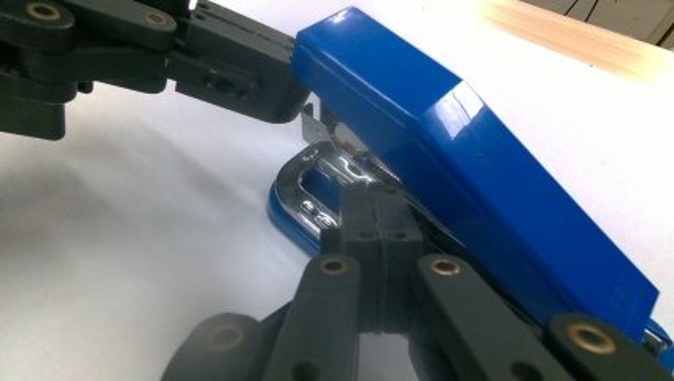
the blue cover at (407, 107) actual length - 96 millimetres
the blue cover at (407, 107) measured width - 25 millimetres
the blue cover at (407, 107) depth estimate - 83 millimetres
